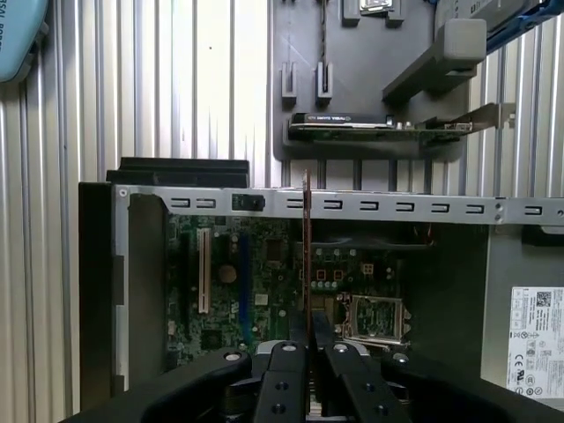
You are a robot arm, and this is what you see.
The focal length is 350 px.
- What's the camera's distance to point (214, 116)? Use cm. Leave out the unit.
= 36.6
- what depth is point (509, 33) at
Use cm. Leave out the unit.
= 26.6
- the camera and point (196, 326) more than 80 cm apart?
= No
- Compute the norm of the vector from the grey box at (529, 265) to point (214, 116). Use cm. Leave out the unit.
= 30.5
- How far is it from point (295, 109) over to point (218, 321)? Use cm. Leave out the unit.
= 23.9
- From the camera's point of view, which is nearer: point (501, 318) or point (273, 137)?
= point (501, 318)
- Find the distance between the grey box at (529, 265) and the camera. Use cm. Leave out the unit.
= 23.2
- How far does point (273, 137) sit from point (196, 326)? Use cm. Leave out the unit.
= 21.7
